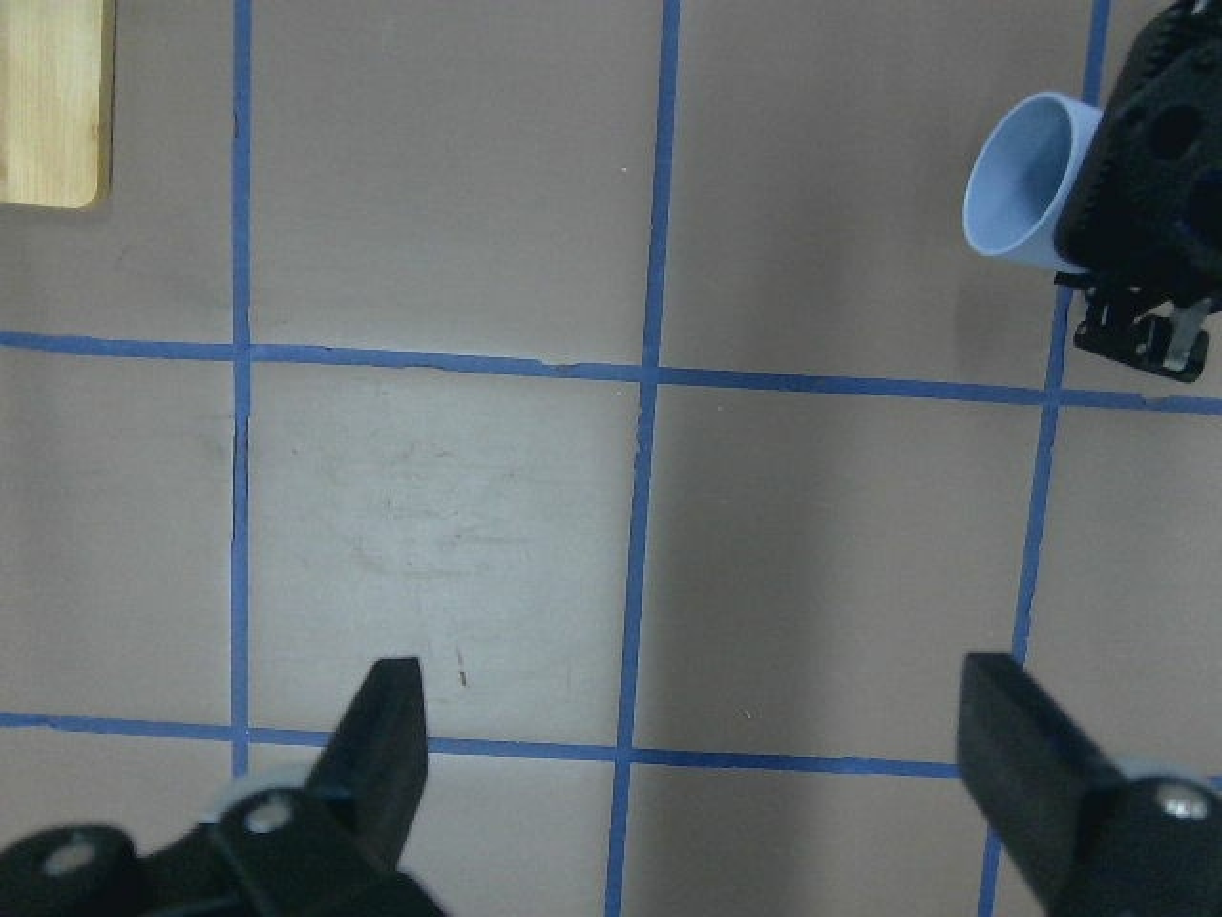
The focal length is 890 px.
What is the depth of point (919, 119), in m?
0.519
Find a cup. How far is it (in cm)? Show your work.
Location: (1024, 172)
Opposite edges: (1020, 263), (1039, 94)
Apparent size = √((1039 − 1020)² + (263 − 94)²) = 170 px
Real size ≈ 7.8 cm
Distance = focal length × real size / apparent size = 890 × 7.8 / 170 = 40.8 cm
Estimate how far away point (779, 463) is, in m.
0.533
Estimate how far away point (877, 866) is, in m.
0.550
